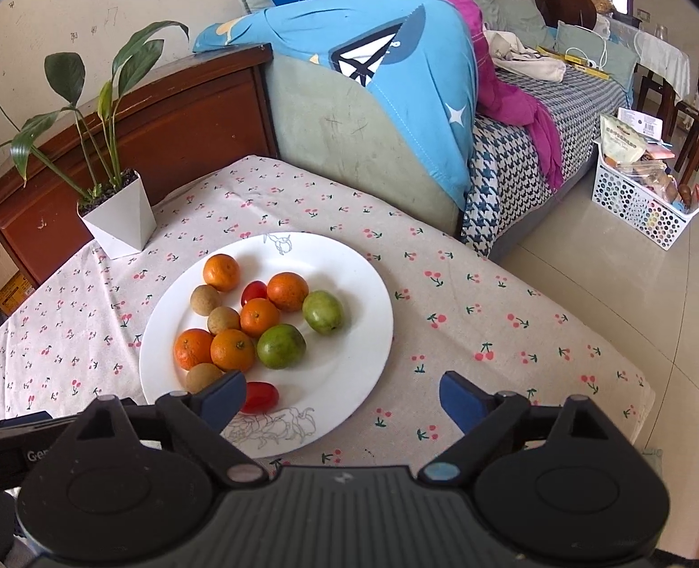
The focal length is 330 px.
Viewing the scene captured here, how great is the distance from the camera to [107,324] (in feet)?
0.884

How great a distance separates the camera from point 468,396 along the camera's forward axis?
10.3cm

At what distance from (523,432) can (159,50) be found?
47.8cm

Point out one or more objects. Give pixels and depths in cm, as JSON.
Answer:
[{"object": "white plate", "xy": [347, 282], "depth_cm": 26.3}]

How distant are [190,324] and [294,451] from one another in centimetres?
14.3

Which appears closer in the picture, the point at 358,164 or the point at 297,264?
the point at 297,264

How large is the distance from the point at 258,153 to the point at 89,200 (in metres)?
0.276

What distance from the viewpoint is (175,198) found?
1.411 ft

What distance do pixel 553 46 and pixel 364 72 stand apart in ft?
5.179

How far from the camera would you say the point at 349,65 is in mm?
311

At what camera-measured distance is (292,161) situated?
20.36 inches

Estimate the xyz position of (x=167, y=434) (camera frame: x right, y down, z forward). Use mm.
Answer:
(-48, 39, 71)

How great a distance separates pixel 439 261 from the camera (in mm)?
282

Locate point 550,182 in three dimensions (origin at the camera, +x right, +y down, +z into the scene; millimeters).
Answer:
(401, -205, 560)

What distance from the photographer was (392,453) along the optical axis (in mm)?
183

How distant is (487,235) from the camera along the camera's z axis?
0.415 m

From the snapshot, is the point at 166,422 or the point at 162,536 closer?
the point at 162,536

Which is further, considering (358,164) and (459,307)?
(358,164)
